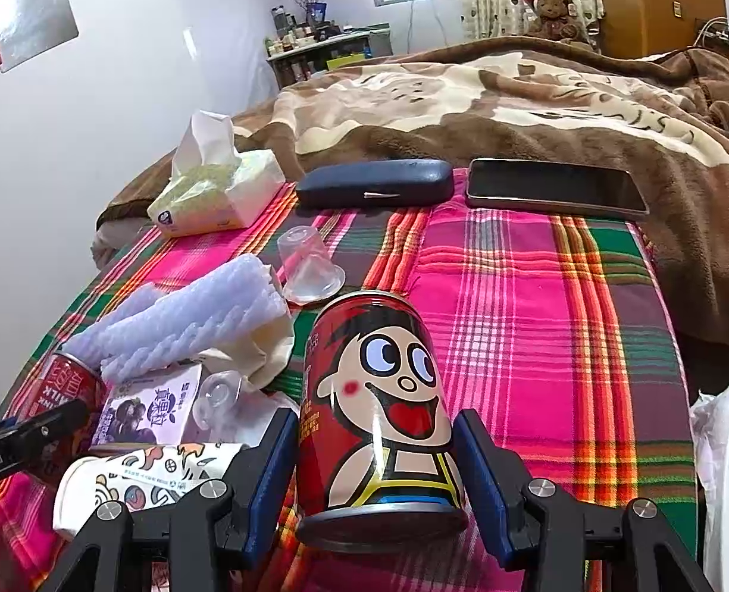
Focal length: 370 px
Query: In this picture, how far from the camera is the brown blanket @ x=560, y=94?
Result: 26.4 inches
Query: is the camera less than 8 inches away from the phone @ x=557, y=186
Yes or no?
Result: no
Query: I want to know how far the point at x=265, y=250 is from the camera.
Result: 12.1 inches
